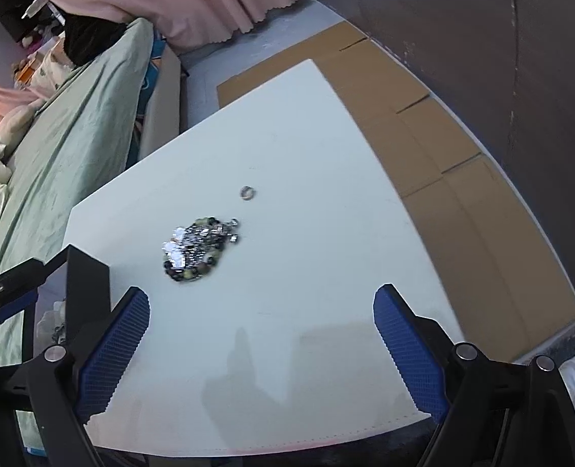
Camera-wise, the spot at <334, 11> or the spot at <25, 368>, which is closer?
spot at <25, 368>
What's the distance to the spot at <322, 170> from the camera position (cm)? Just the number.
25.3
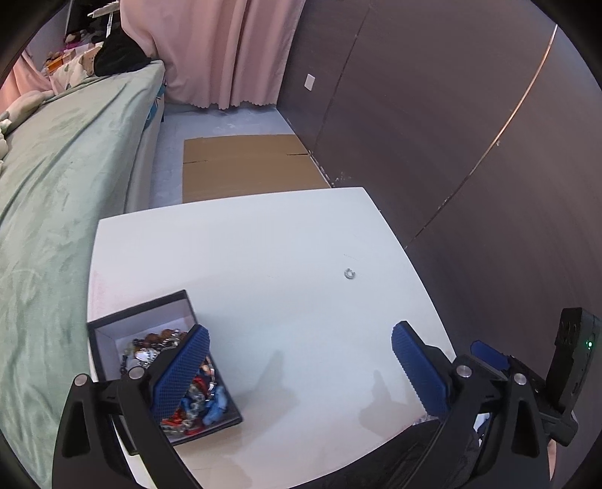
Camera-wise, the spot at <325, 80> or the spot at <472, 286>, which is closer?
spot at <472, 286>
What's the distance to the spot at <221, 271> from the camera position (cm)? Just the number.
25.5
